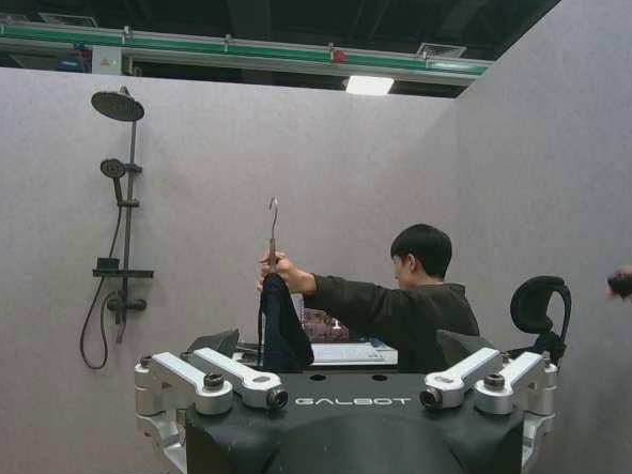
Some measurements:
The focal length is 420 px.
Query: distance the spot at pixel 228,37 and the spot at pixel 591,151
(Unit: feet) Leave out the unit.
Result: 11.6
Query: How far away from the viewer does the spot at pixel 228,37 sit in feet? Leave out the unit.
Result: 13.1
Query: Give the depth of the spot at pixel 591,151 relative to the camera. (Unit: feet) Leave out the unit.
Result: 4.6
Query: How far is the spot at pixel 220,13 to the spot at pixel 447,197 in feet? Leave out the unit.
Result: 12.4
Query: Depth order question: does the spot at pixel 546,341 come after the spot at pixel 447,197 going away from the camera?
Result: nope
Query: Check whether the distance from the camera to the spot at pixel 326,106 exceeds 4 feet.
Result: yep
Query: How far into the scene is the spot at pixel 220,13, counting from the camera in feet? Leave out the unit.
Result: 15.6
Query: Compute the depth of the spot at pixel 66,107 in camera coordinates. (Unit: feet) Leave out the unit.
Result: 7.3
